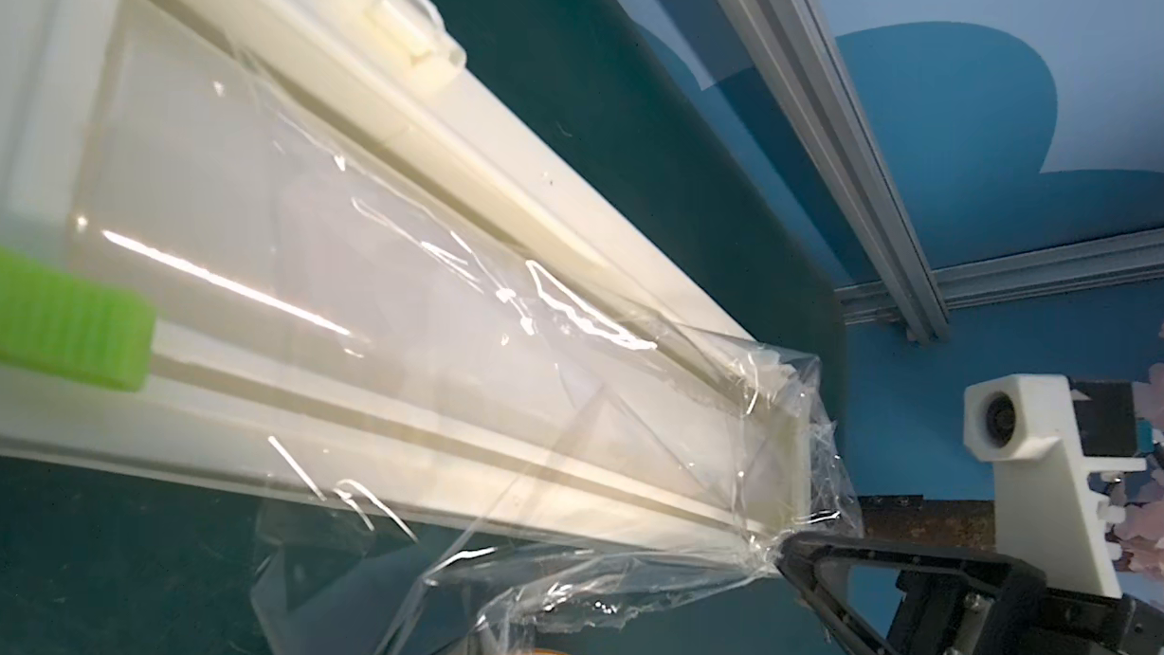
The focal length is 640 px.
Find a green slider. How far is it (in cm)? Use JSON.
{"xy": [32, 311], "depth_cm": 9.3}
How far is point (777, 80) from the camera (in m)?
0.332
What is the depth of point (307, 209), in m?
0.147
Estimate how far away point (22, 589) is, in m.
0.133
